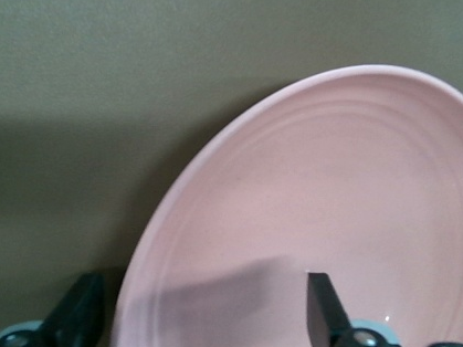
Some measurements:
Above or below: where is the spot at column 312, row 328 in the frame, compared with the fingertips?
Below.
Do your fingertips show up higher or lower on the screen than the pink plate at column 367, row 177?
Lower.
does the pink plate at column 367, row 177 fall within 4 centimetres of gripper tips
No.
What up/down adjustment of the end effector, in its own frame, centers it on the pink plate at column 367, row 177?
Up: 3.7 centimetres.
